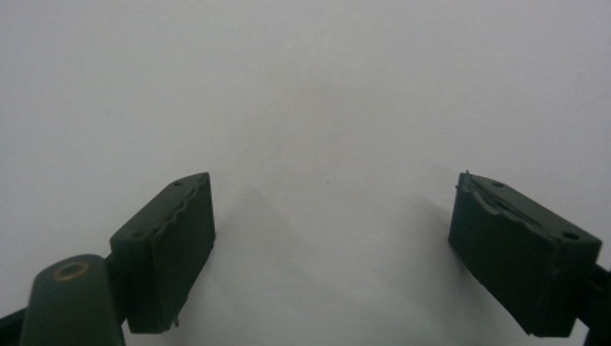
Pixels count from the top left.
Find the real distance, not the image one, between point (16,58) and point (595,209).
23.9 cm

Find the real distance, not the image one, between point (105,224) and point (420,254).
10.2 cm

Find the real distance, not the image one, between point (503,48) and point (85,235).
18.8 cm

